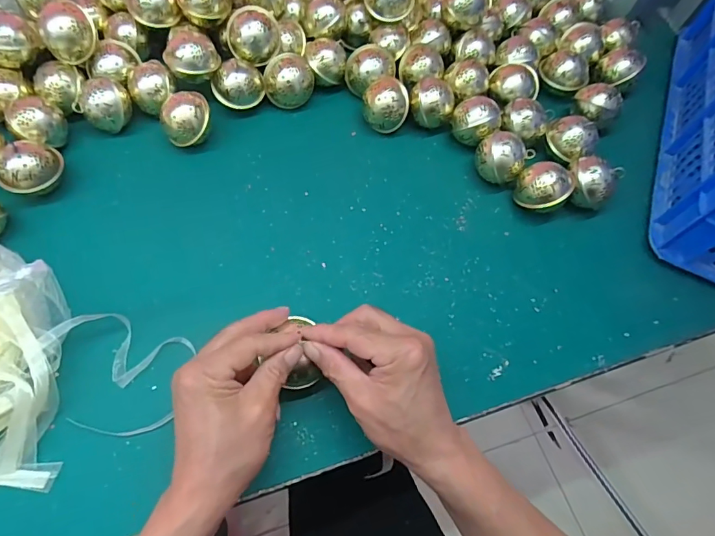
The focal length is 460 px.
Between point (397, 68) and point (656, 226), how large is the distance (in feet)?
1.22

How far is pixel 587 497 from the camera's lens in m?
1.21

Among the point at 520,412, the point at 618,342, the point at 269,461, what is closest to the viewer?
the point at 269,461

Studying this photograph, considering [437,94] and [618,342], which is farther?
[437,94]

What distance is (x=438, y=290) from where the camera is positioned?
486 mm

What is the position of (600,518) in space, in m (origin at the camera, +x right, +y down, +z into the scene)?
(0.600, 0.621, 1.196)

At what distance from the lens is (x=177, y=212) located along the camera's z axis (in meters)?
0.50

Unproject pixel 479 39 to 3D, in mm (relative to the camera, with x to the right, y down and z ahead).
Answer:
(170, -322, 663)

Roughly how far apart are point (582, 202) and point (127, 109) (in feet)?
1.77

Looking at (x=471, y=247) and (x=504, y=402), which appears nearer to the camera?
(x=504, y=402)

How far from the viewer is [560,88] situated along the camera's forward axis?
27.12 inches

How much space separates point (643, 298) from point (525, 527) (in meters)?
0.29

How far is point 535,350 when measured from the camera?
1.537ft

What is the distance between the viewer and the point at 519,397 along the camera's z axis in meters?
0.44

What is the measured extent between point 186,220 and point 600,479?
1247mm

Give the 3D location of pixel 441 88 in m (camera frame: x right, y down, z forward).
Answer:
(0.102, -0.223, 0.582)

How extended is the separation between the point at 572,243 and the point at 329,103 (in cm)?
34.9

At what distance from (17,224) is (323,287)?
32.6cm

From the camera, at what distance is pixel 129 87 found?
53.1 cm

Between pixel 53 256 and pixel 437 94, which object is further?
pixel 437 94

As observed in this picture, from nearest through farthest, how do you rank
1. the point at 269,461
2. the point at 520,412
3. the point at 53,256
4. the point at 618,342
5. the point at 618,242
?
1. the point at 269,461
2. the point at 53,256
3. the point at 618,342
4. the point at 618,242
5. the point at 520,412

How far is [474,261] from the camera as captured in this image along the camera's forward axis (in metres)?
0.51

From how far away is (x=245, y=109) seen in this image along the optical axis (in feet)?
1.90
